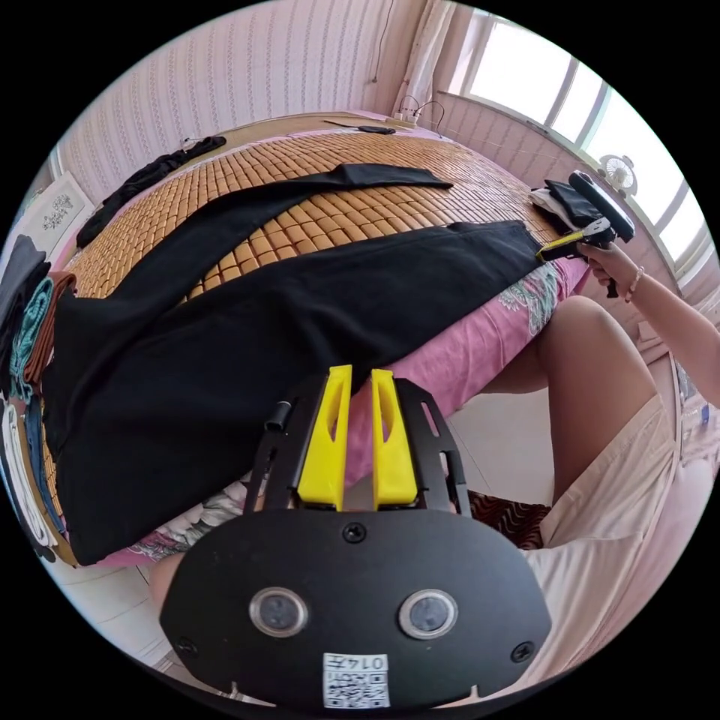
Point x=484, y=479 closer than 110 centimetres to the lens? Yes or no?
Yes
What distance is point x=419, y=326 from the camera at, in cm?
23.7 centimetres
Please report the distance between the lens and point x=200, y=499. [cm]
14.9 centimetres
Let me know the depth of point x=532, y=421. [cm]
88.6 centimetres
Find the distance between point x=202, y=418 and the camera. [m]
0.162 metres
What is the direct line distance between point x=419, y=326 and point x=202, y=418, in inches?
9.8 inches
